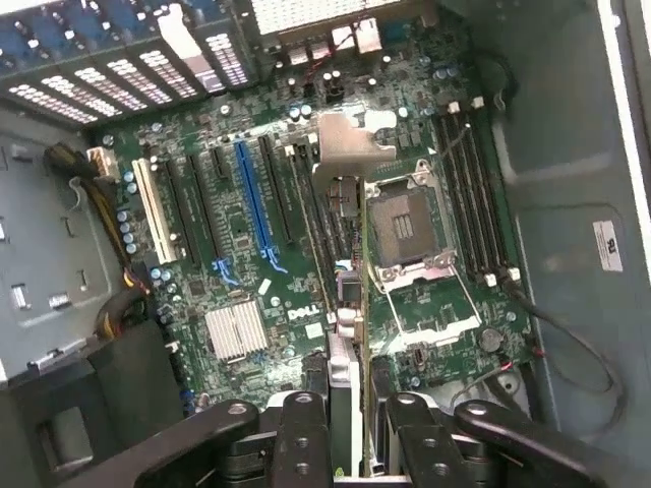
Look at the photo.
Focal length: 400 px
Point [555, 424] has a depth from the camera of 35.1 cm.
Point [459, 229] has a depth from the camera of 33.9 cm.
Point [448, 361] has a depth from the camera of 34.9 cm.
Point [289, 374] has a depth from the camera of 34.6 cm.
Point [158, 363] has a depth from the camera of 30.2 cm.
